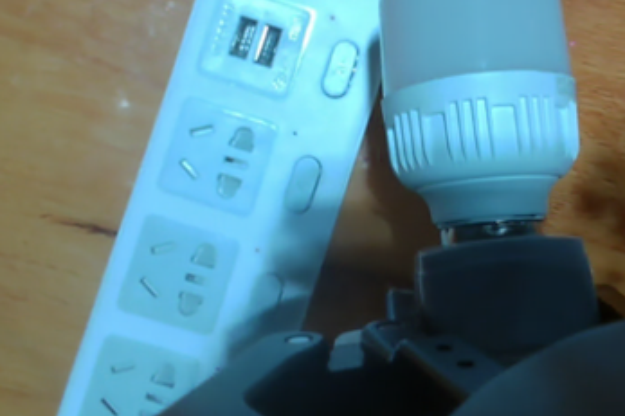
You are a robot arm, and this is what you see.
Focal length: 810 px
Operator: To pick up the socket near [179, 274], how wide is it across in centimeters?
Robot: The physical width of the socket near [179, 274] comes out to 3.3 centimetres.
Operator: From the camera, how far is the socket near [179, 274] in centimeters?
Robot: The socket near [179, 274] lies at roughly 27.6 centimetres from the camera.
